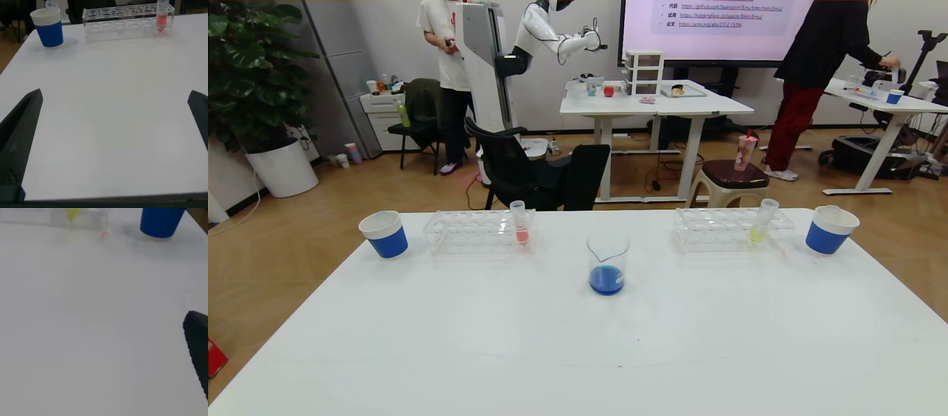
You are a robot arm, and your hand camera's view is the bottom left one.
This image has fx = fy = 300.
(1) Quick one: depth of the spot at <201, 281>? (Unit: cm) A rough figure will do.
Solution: 46 cm.
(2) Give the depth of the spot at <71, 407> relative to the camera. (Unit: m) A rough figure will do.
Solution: 0.25 m.
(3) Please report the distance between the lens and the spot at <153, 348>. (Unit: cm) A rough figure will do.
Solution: 33 cm.
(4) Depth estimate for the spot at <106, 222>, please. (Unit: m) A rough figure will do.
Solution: 0.54 m.
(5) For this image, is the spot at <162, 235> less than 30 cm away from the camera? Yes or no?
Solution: No.
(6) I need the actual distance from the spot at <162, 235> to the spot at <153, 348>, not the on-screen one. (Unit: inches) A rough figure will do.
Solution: 11 in.
